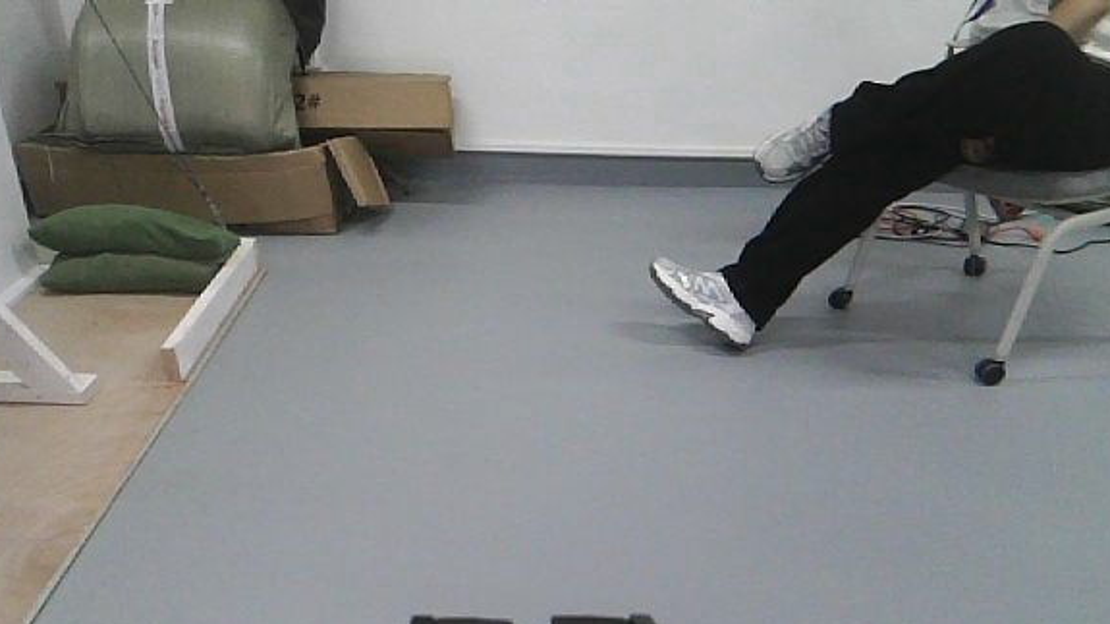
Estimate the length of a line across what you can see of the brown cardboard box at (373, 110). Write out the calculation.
Real size ≈ 22.8 cm
Opposite edges: (373, 74), (373, 151)
Size in pixels = 151 - 74 = 77 px
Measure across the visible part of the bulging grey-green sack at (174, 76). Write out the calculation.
Real size ≈ 58.2 cm
Opposite edges: (70, 76), (290, 76)
Size in pixels = 290 - 70 = 220 px
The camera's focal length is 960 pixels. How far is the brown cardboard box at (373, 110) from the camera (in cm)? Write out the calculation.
Distance from the camera = focal length · real size / size in pixels = 960 · 22.8 / 77 = 284.3 cm
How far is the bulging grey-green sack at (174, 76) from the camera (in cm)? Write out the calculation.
Distance from the camera = focal length · real size / size in pixels = 960 · 58.2 / 220 = 254.0 cm
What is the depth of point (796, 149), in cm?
216.2
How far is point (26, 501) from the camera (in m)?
1.667
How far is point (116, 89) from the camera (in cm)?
262.6
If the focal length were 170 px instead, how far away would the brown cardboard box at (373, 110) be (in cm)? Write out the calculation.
Distance from the camera = focal length · real size / size in pixels = 170 · 22.8 / 77 = 50.3 cm
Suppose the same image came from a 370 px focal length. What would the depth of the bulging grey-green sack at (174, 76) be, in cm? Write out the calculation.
Distance from the camera = focal length · real size / size in pixels = 370 · 58.2 / 220 = 97.9 cm
